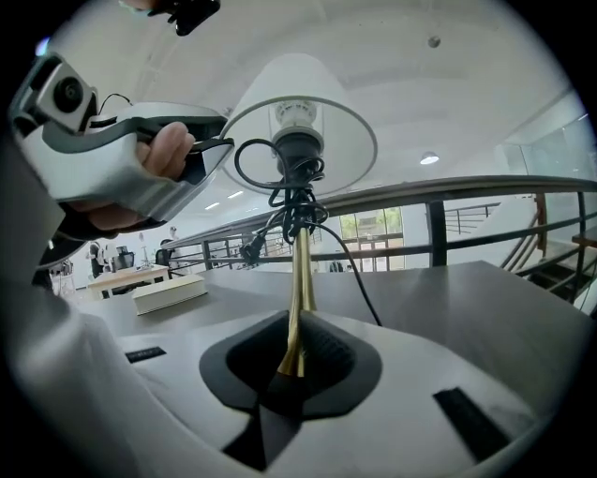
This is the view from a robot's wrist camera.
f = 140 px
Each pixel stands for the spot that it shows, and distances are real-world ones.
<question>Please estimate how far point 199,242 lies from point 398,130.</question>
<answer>around 4.345 m</answer>
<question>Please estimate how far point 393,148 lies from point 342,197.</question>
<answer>around 4.105 m</answer>
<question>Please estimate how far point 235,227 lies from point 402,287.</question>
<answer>around 0.815 m</answer>
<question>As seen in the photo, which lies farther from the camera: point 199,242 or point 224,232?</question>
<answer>point 199,242</answer>
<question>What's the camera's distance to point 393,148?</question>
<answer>around 2.981 m</answer>
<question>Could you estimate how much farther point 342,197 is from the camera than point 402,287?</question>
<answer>around 0.231 m</answer>
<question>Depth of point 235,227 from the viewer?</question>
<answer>around 0.787 m</answer>
